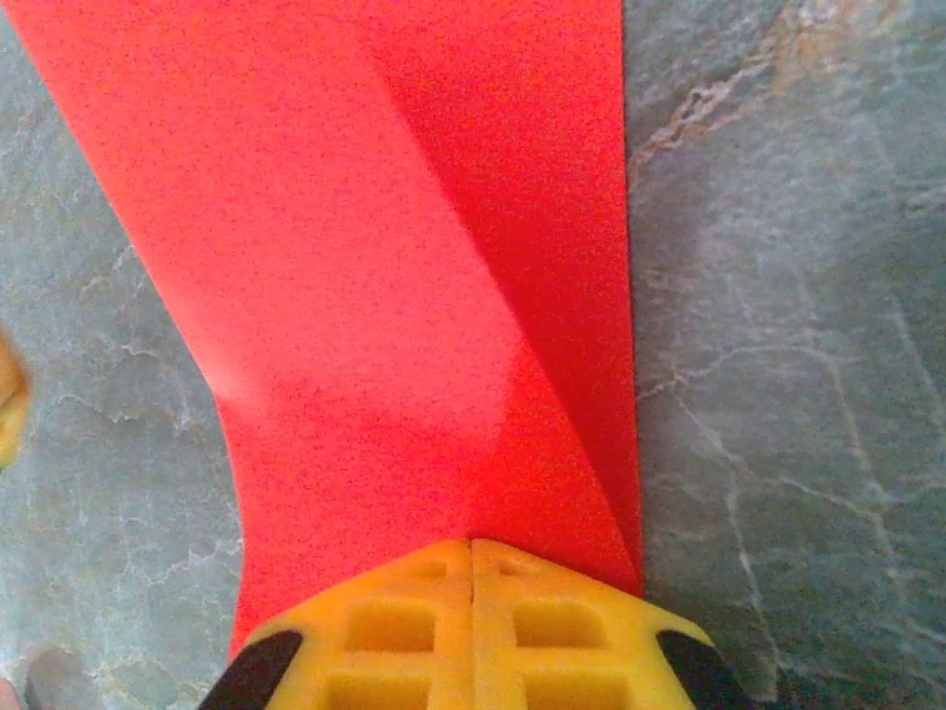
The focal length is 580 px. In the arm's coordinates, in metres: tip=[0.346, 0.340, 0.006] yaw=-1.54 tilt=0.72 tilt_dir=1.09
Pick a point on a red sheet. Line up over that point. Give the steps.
Red sheet: pixel (365, 195)
Spot straight below the gripper: (481, 567)
Gap right in the image: about -0.020 m
Gap up in the image: about 0.060 m
Image right, in the arm's axes = (cos(yaw), sin(yaw)) = (cos(-1.54), sin(-1.54)) = (0.031, -1.000)
Image up, in the arm's axes = (-sin(yaw), cos(yaw)) = (1.000, 0.031)
Move = gap right * image right + gap up * image up = -0.020 * (0.031, -1.000) + 0.060 * (1.000, 0.031) = (0.059, 0.022) m
New position = tip + move = (0.346, 0.340) + (0.059, 0.022) = (0.405, 0.362) m
Distance to move = sqrt(0.059^2 + 0.022^2) = 0.063 m
Lined up before moving (within 0.02 m)? 0.063 >= 0.02, so no
